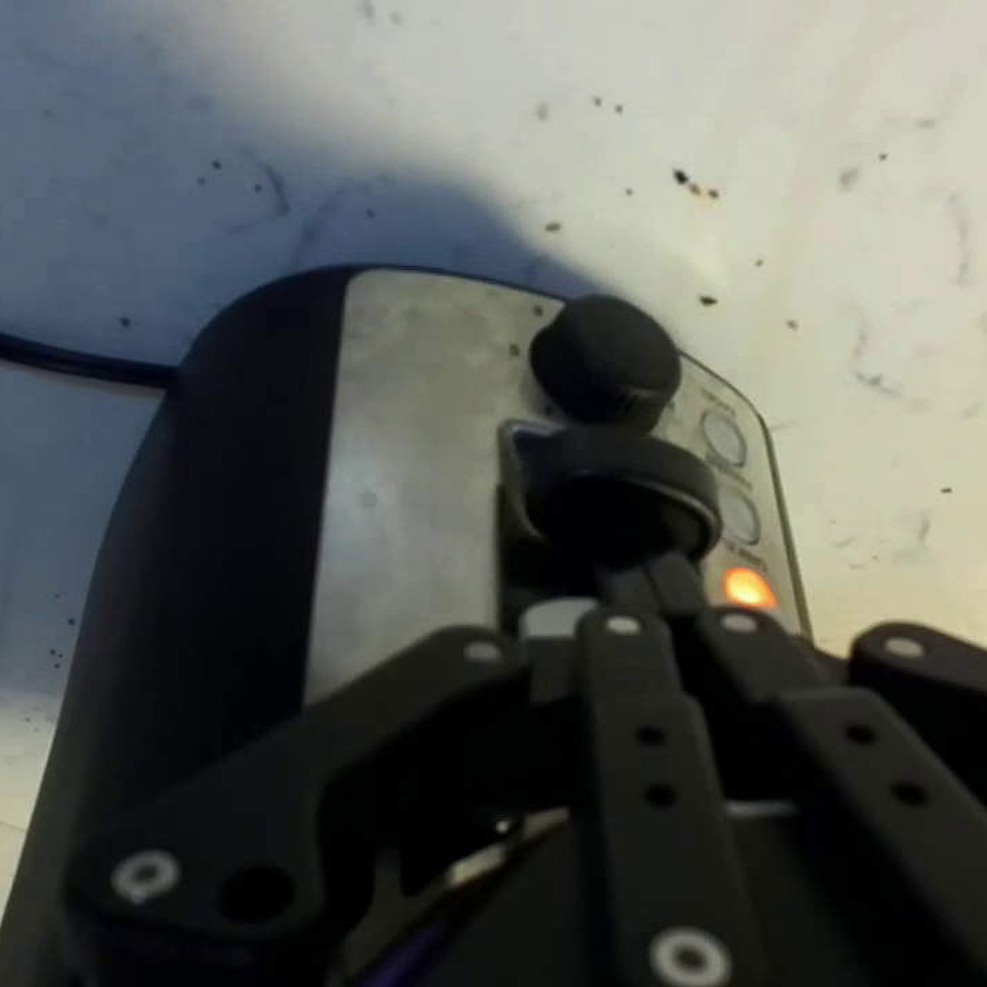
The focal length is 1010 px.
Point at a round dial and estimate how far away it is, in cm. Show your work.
Location: (606, 359)
Edges: (555, 315), (659, 415)
Span in the image = √((659 - 555)² + (415 - 315)²) = 144 px
True span ≈ 2.7 cm
Depth = focal length × true span / span in the image = 1010 × 2.7 / 144 = 18.9 cm
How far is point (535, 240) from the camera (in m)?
0.220
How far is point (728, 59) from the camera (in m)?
0.188
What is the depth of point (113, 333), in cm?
24.4
